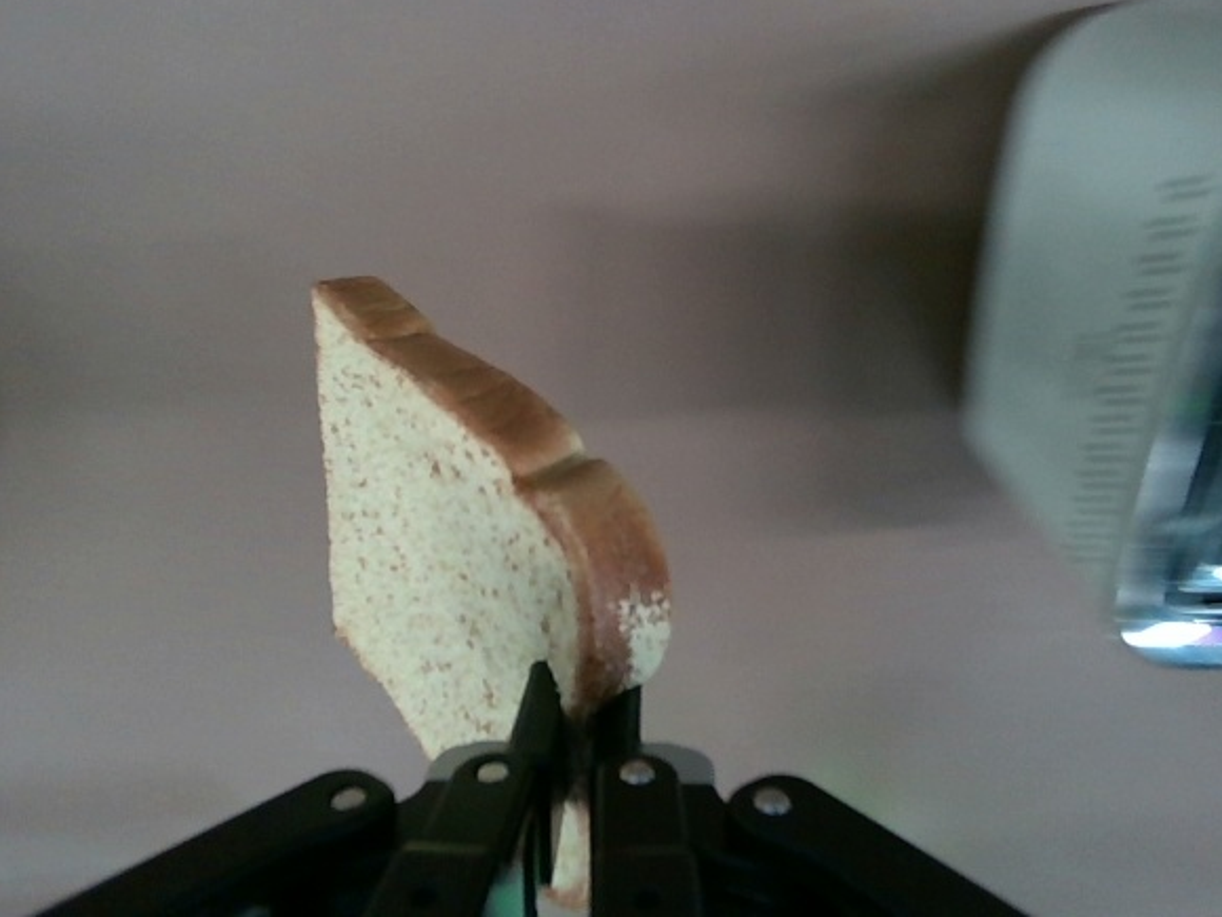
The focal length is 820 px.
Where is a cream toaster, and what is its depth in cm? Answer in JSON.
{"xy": [1145, 388], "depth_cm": 29.6}
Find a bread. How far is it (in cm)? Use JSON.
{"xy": [439, 517], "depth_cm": 16.0}
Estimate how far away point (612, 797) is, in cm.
11.1
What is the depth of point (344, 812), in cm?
10.6
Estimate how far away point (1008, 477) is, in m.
0.423
